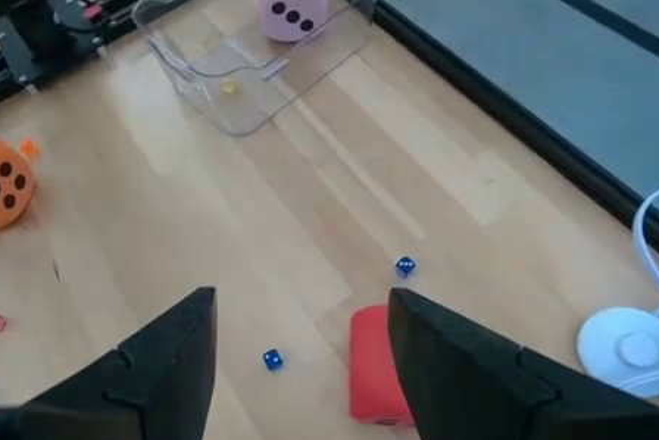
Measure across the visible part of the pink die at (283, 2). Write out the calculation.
Physical size ≈ 8.1 cm
Edge pixels: (259, 2), (327, 2)
Apparent size = 327 − 259 = 68 px
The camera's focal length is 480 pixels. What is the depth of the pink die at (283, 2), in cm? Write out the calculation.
Distance from the camera = focal length × physical size / apparent size = 480 × 8.1 / 68 = 57.2 cm
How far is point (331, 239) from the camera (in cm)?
47.5
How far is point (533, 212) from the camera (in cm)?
45.7
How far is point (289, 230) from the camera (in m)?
0.49
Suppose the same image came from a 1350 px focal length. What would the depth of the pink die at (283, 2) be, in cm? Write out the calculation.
Distance from the camera = focal length × physical size / apparent size = 1350 × 8.1 / 68 = 160.8 cm
